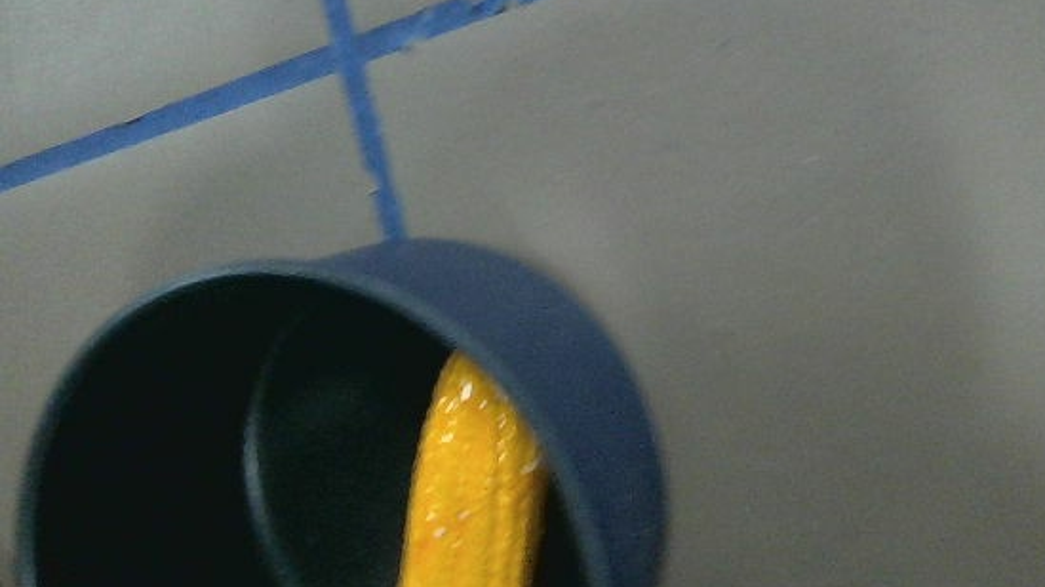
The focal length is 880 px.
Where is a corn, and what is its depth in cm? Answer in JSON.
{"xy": [480, 477], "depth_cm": 26.3}
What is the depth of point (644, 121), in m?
0.276
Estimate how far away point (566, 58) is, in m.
0.281
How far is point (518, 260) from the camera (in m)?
0.291
